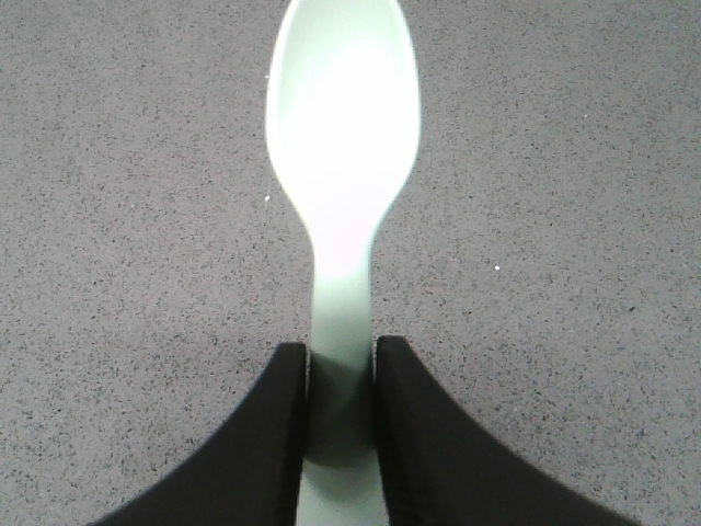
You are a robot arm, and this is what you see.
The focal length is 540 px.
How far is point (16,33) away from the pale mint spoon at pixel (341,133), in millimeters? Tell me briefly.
About 575 millimetres, straight-line.
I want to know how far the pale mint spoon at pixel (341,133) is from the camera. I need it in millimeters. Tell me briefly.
118 millimetres.
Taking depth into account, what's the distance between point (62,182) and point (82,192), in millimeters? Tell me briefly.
Estimated: 21 millimetres.
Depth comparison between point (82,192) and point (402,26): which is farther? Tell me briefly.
Point (82,192) is the farther one.
